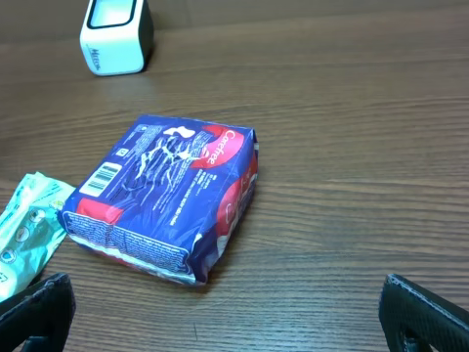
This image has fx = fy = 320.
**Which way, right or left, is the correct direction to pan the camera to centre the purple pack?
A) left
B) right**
A)

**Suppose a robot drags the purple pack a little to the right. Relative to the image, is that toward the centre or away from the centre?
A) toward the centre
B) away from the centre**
A)

